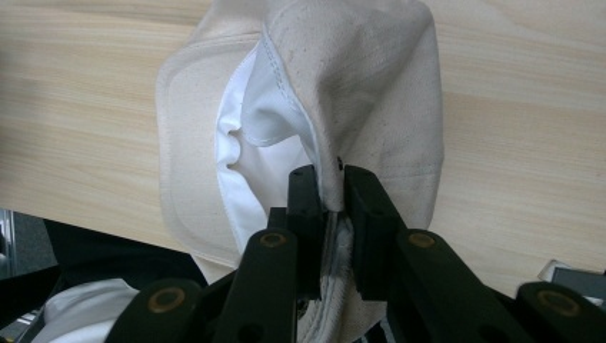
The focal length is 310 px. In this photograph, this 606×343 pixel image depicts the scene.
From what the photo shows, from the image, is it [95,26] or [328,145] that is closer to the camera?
[328,145]

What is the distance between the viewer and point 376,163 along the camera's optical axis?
135 millimetres

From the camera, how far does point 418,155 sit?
14.1 cm

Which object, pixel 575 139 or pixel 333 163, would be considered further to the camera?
pixel 575 139

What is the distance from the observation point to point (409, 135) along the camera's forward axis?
0.14 metres

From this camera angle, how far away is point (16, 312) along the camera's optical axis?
1.403ft

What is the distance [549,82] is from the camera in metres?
0.22

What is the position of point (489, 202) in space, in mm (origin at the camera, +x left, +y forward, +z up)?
(-151, 249, -25)

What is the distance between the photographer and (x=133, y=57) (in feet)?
0.93

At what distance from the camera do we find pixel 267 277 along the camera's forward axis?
0.06m

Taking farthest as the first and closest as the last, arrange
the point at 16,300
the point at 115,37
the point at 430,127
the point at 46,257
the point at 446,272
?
the point at 46,257 → the point at 16,300 → the point at 115,37 → the point at 430,127 → the point at 446,272

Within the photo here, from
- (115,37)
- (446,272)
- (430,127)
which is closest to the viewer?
(446,272)

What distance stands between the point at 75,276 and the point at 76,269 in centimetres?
1.2

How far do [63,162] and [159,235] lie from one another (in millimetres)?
127

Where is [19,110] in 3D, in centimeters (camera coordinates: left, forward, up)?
(29.3, 31.9, 6.3)

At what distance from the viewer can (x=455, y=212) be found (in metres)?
0.26

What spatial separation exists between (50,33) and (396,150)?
0.34 m

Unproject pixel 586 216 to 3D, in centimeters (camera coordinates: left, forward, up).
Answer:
(-21.8, 23.7, -3.5)

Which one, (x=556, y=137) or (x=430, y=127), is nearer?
(x=430, y=127)

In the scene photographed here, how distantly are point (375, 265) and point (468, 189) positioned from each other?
207mm

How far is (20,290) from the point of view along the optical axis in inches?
17.33

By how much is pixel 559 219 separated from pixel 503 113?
95 millimetres

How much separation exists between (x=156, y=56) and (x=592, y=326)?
317 millimetres
